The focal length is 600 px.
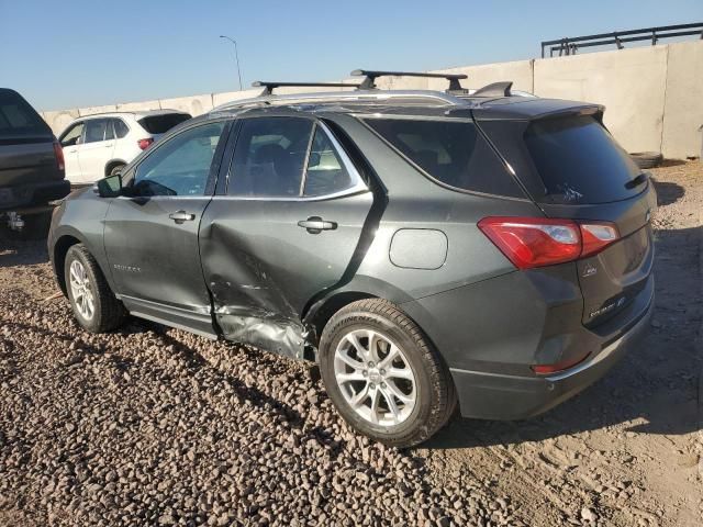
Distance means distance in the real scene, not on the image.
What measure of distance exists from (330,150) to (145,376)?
2.01 metres

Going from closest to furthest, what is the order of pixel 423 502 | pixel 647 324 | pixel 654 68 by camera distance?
pixel 423 502 → pixel 647 324 → pixel 654 68

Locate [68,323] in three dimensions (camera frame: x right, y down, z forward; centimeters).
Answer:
(-241, 51, 512)

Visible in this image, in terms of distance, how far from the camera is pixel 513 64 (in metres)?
13.8

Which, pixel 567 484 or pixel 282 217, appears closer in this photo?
pixel 567 484

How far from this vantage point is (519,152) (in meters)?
2.68

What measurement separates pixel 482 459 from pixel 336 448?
738mm

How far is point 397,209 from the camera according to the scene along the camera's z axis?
2.86m

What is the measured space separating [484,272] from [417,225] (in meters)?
0.39

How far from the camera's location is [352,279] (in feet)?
9.80

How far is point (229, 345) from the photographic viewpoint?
14.4ft

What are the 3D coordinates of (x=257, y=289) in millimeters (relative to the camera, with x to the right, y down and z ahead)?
(-545, 150, 3488)

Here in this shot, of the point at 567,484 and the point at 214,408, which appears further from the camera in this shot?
the point at 214,408

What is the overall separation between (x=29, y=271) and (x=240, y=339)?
4606 mm

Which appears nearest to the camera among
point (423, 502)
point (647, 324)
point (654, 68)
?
point (423, 502)

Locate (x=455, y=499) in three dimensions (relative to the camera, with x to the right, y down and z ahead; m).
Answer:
(0.46, 1.04, 2.66)

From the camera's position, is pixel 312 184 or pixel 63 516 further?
pixel 312 184

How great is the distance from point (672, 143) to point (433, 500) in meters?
12.0

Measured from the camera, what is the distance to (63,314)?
5348 mm

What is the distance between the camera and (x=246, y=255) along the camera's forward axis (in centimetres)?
346

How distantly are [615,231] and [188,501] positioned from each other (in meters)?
2.28

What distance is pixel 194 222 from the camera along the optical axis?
12.3ft

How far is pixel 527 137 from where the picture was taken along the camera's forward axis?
274 cm
